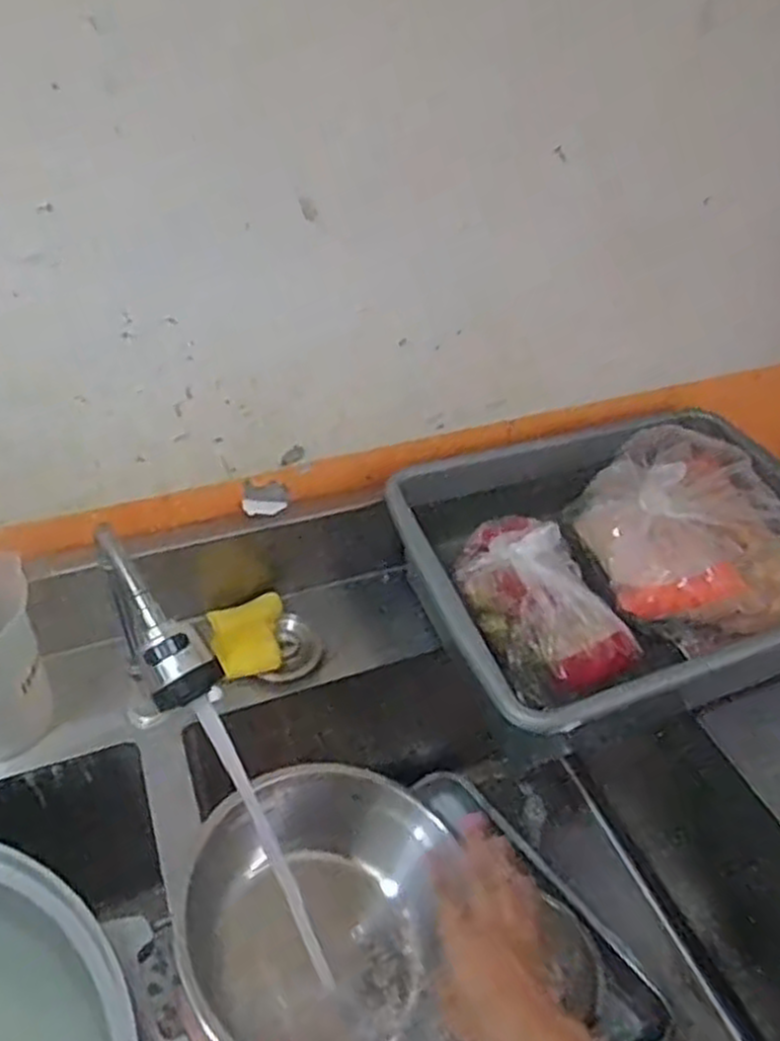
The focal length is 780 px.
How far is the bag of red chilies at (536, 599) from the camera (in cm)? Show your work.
Edges: (482, 523), (597, 689)
Actual span ~ 20.0 cm
Span in the image = sqrt((597 - 482)**2 + (689 - 523)**2) = 202 px
Distance = focal length * actual span / span in the image = 780 * 20.0 / 202 = 77.2 cm
